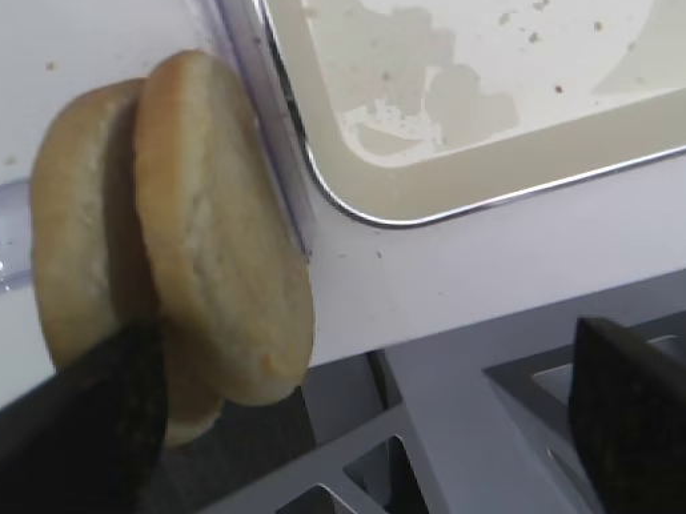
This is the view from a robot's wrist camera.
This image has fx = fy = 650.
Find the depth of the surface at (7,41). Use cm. 18.8 centimetres
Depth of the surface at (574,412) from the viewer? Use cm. 12.0 centimetres
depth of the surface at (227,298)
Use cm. 13.3 centimetres
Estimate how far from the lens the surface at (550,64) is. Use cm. 19.7 centimetres
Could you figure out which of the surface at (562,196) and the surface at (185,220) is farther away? the surface at (562,196)
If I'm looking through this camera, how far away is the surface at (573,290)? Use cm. 24.2 centimetres
